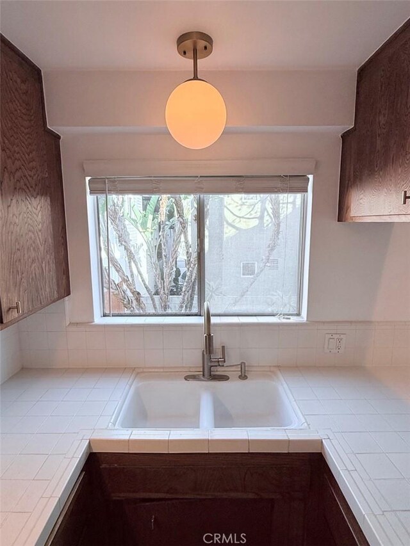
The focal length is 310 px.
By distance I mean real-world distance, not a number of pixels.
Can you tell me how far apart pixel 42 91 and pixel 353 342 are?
6.10ft

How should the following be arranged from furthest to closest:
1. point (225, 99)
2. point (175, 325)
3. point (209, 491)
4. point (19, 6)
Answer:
point (175, 325), point (225, 99), point (209, 491), point (19, 6)

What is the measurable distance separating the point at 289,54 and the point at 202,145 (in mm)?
511

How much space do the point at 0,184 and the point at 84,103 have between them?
561mm

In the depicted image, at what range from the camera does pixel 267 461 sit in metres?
1.11

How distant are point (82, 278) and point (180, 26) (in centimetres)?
116

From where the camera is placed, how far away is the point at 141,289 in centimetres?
173

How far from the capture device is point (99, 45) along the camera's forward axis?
3.70 ft

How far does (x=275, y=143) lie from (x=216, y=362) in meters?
1.10

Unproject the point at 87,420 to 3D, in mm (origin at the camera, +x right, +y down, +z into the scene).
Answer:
(-448, 562, 1196)

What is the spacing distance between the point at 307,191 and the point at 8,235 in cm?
131

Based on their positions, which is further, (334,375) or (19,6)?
(334,375)

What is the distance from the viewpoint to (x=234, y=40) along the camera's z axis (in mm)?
1091

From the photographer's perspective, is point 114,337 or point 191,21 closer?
point 191,21

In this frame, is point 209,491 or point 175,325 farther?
point 175,325

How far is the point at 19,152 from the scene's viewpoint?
1151 millimetres

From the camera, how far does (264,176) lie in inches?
60.5

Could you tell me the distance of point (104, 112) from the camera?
1353mm

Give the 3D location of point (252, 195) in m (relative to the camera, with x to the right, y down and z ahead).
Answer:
(0.25, -0.41, 1.65)

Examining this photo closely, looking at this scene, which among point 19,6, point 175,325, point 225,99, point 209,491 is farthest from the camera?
point 175,325

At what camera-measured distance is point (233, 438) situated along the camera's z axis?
1102 millimetres

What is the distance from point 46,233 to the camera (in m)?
1.36

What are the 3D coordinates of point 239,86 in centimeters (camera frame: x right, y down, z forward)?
(15, -79, 133)
